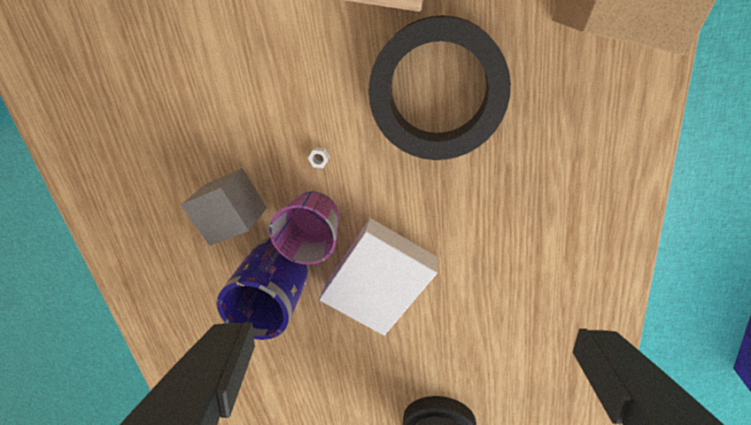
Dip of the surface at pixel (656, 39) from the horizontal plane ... 0 deg
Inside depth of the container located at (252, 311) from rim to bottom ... 7.2 cm
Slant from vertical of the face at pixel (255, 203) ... 0 deg
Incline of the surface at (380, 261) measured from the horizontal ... 0 deg
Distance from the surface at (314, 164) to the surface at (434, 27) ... 15.4 cm
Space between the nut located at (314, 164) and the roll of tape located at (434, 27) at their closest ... 5.9 cm
